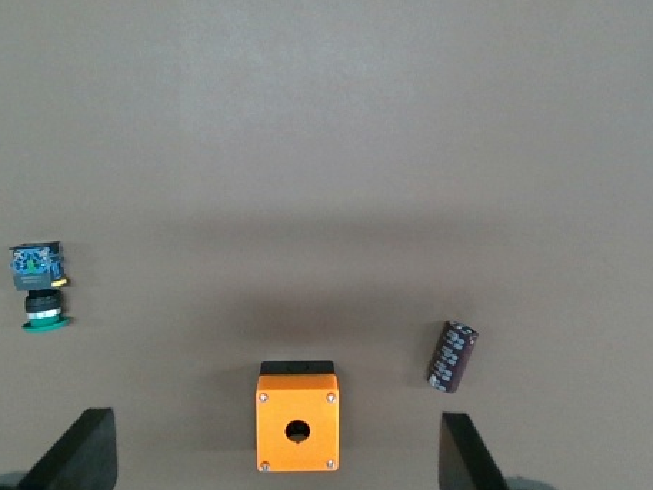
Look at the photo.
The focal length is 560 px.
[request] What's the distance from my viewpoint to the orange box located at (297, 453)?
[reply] ~496mm
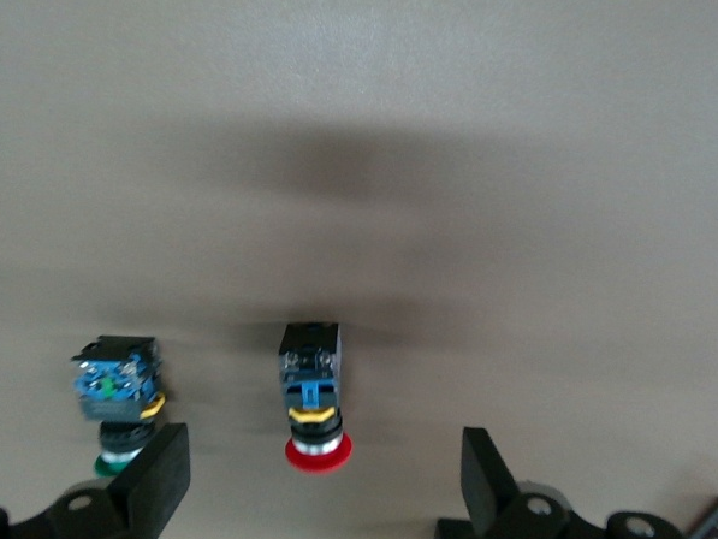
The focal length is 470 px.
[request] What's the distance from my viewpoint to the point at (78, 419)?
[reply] ~289mm
